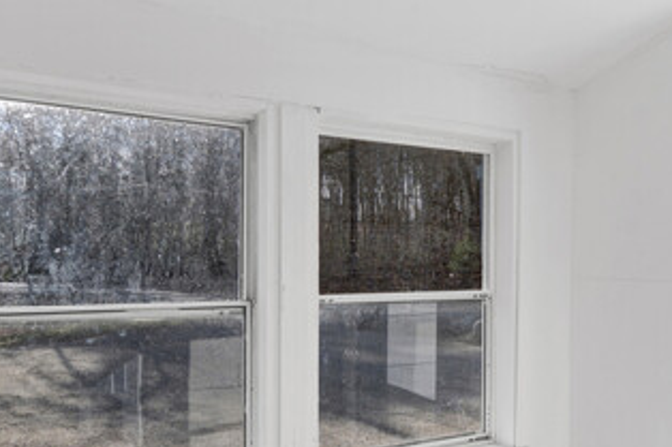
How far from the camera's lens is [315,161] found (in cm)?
245

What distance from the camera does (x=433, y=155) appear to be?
278cm

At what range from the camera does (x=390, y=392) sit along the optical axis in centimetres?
265

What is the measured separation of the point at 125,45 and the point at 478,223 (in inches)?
58.9

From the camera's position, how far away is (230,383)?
237 cm

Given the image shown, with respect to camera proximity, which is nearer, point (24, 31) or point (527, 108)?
point (24, 31)

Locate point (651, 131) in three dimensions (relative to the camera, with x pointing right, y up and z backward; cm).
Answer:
(122, 35, -254)

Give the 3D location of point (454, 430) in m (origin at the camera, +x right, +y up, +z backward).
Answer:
(0.51, -0.89, -2.77)

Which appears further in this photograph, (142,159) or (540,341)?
(540,341)

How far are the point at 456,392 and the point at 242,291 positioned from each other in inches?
40.9

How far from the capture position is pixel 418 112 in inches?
102

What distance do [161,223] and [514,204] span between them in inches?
54.7

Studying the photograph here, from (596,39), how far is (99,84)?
1.74 meters

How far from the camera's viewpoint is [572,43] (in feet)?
8.45

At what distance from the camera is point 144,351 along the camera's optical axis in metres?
2.25

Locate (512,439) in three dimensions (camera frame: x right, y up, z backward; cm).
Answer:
(75, -92, -270)

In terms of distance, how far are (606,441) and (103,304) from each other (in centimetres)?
200

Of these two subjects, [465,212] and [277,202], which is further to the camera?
[465,212]

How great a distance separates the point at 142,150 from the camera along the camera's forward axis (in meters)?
2.31

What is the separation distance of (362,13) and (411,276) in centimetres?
100

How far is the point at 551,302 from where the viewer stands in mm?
2822
